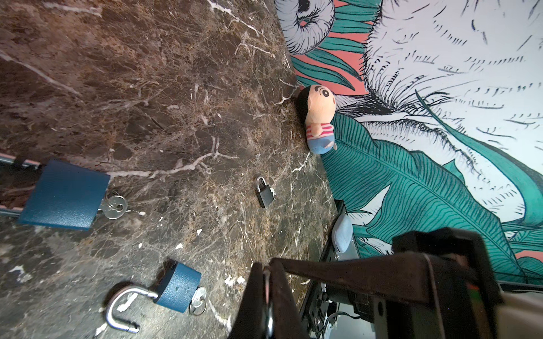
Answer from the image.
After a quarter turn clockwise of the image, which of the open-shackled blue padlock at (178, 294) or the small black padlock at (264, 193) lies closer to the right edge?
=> the small black padlock
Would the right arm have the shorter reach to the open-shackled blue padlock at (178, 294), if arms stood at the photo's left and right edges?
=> no
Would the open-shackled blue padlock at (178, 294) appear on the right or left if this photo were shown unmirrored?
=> left
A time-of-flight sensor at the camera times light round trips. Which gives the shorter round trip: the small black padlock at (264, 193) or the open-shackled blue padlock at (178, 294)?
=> the open-shackled blue padlock
